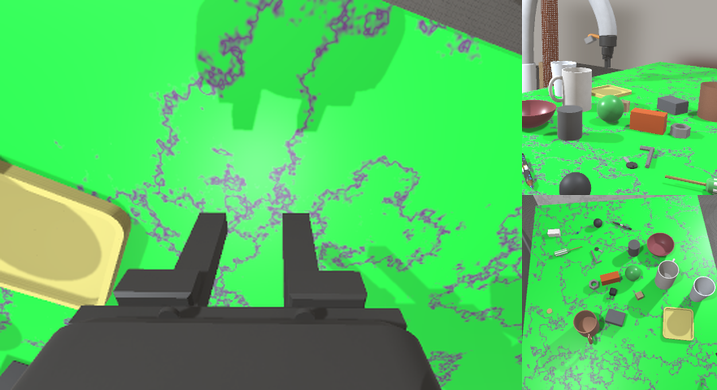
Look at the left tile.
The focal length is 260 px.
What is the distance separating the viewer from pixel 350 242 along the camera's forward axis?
19.1 cm

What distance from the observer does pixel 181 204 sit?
186 mm

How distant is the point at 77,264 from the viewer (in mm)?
223

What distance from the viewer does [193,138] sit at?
15.9cm

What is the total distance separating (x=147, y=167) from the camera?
17.2cm

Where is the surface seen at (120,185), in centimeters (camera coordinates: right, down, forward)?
(-9.3, -0.7, 18.1)

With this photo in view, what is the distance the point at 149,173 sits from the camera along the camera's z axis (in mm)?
174

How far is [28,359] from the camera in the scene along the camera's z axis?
12.54 inches

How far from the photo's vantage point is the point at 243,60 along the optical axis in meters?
0.133

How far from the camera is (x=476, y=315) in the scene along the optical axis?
0.224m

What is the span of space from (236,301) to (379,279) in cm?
12.3

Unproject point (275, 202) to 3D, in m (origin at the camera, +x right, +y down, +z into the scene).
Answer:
(0.010, 0.005, 0.178)

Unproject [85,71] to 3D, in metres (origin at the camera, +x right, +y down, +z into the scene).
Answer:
(-0.093, -0.066, 0.144)
